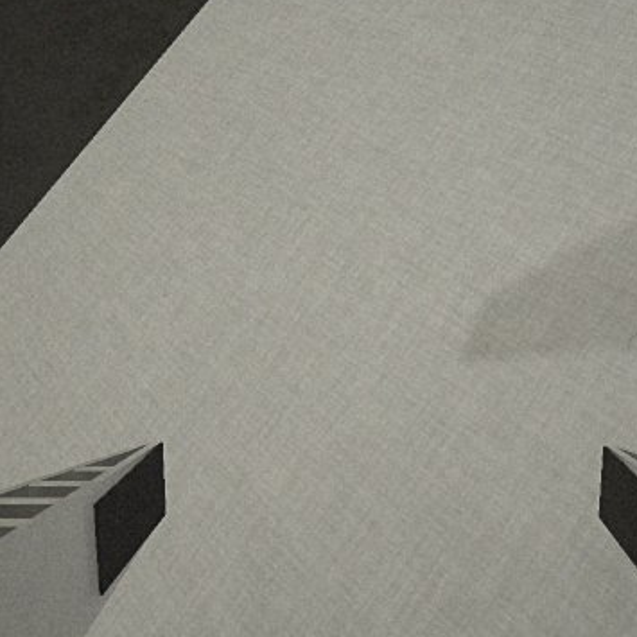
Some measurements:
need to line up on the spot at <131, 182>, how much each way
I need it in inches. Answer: 4.5 to the left; 3.0 up
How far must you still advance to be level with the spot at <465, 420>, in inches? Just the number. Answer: 1.6
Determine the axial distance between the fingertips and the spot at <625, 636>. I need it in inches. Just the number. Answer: 0.3
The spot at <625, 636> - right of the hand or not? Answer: Yes.
